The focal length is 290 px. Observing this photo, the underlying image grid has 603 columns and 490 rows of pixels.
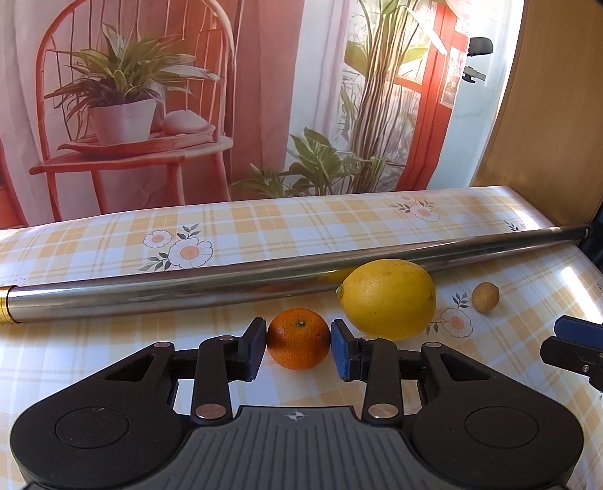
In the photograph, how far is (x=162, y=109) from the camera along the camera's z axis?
460 millimetres

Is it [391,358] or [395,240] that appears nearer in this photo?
[391,358]

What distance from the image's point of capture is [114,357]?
0.15 meters

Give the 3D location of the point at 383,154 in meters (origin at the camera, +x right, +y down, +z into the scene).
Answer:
(0.185, -0.207, 0.627)

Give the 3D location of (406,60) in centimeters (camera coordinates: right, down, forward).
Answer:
(21.7, -38.4, 49.0)

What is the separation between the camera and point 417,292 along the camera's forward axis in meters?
0.17

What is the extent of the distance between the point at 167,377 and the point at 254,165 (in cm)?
56.6

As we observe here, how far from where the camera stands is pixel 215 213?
289mm

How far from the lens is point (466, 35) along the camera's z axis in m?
0.46

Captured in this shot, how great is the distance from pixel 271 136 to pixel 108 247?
1.373ft

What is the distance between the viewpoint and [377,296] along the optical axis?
166mm

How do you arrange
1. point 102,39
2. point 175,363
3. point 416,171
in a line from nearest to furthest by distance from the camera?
1. point 175,363
2. point 102,39
3. point 416,171

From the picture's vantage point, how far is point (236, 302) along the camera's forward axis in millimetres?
194

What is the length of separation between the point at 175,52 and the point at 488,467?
58.3cm

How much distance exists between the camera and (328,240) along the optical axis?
27.1cm

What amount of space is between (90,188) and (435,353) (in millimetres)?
670

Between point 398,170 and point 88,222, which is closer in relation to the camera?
point 88,222

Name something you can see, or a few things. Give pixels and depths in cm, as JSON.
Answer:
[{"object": "checked tabletop", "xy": [106, 343], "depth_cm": 15.6}, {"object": "small orange", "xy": [297, 339], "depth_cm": 13.9}, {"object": "metal pole", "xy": [184, 290], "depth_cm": 17.8}, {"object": "lemon", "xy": [387, 298], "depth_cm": 16.4}]
